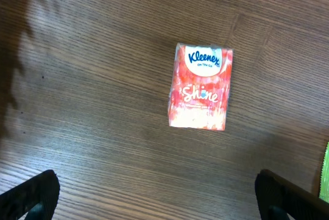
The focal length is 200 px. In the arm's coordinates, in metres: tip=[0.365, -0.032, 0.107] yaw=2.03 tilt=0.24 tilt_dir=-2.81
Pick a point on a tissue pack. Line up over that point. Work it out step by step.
Tissue pack: at (202, 86)
Going straight down, the gripper lands at: (154, 117)
Error right in the image ≈ 0.041 m
Error up in the image ≈ 0.036 m
Image right, in the arm's axes = (cos(yaw), sin(yaw)) = (cos(2.03), sin(2.03)) = (-0.443, 0.896)
Image up, in the arm's axes = (-sin(yaw), cos(yaw)) = (-0.896, -0.443)
Move = error right · image right + error up · image up = 0.041 · (-0.443, 0.896) + 0.036 · (-0.896, -0.443) = (-0.050, 0.021) m
Goal = tip + move = (0.365, -0.032) + (-0.050, 0.021) = (0.315, -0.011) m
Length of the move = √((-0.050)² + 0.021²) = 0.054 m
Already lined up (within 0.02 m)? 0.054 ≥ 0.02, so no
